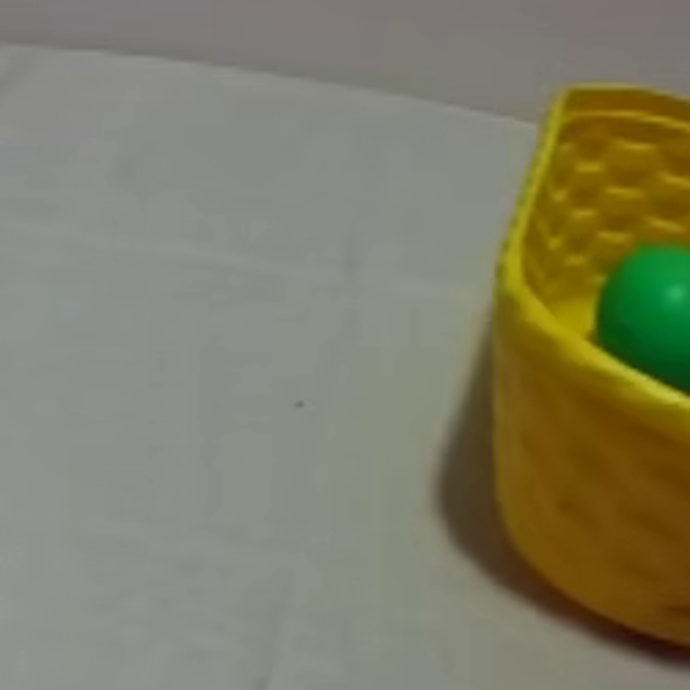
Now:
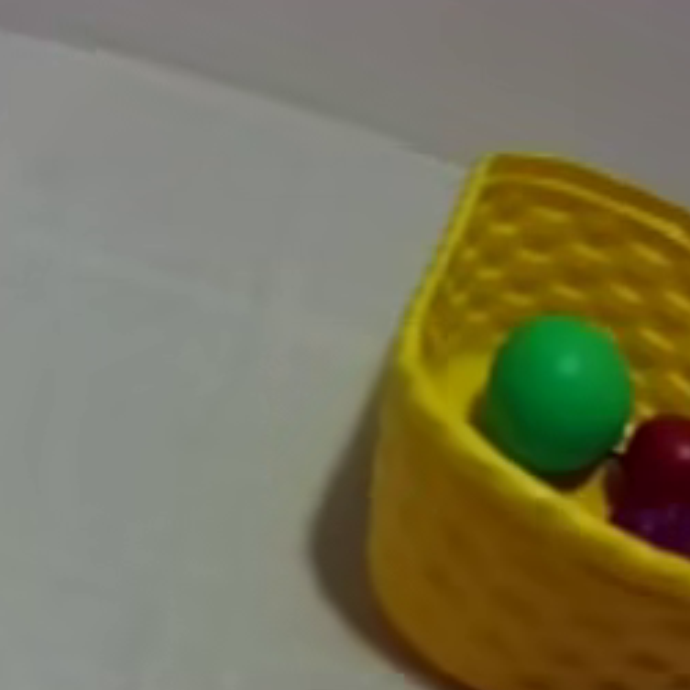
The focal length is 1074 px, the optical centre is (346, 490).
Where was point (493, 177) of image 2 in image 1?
[571, 114]
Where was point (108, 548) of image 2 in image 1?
[231, 523]
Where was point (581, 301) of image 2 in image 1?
[677, 231]
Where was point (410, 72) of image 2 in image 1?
[474, 39]
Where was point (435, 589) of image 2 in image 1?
[571, 520]
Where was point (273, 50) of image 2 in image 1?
[334, 35]
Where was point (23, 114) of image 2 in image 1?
[93, 125]
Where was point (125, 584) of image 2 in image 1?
[252, 556]
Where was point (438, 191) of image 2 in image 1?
[519, 151]
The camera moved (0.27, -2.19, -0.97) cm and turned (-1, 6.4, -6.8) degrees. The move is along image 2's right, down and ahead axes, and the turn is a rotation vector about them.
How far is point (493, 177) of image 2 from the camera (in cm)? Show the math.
In image 1: (571, 114)
Lens distortion: too large to triangulate
Depth by eye ~ 40.9 cm
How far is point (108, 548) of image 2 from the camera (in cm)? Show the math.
In image 1: (231, 523)
Lens distortion: small
With the camera's turn undone = (231, 523) rotated by (1, -6.4, 6.8) degrees = (106, 483)
Shift in y = 483 - 548 = -65 px
Pixels from centre = 483 - 490 = -7 px
Depth = (focal length * move down - pixels from centre * move ahead) / shift = (1074 * (-2.19) - (-7) * (-0.97)) / (-65) = (-2352.06 - 6.79) / (-65) = -2358.85 / (-65) = 36.3 cm
